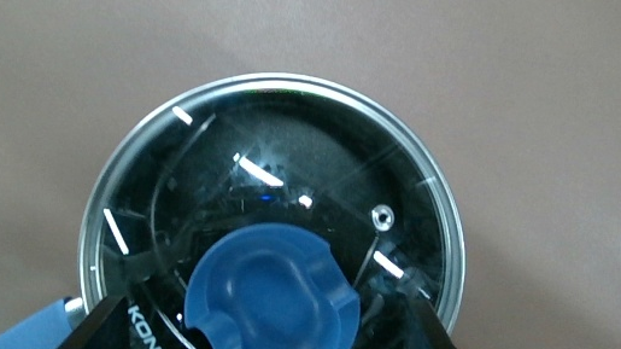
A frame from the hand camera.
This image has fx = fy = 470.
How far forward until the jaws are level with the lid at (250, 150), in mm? 87
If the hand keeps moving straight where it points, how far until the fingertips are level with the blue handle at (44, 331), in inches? 1.9
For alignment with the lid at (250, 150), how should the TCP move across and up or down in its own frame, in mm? left: 15; up: 44
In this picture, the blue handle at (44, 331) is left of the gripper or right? left
